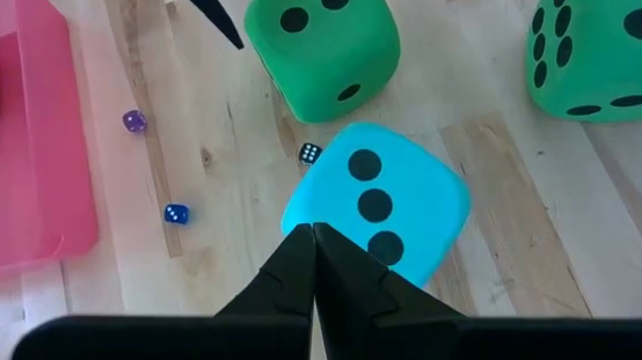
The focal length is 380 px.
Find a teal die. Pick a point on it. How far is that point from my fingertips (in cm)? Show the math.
Where the fingertips would meet: pixel (313, 237), depth ~ 11.0 cm
Teal die: pixel (380, 201), depth ~ 18.7 cm
Forward = object depth - fingertip depth = 18.7 - 11.0 = 7.7 cm
Right of the fingertips ~ 4.0 cm
Down from the fingertips ~ -0.4 cm
Distance = sqrt(forward**2 + right**2 + down**2) = sqrt(7.7**2 + 4.0**2 + (-0.4)**2) = 8.7 cm
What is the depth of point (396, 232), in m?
0.182
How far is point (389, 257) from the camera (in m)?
0.181
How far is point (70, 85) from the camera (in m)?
0.324
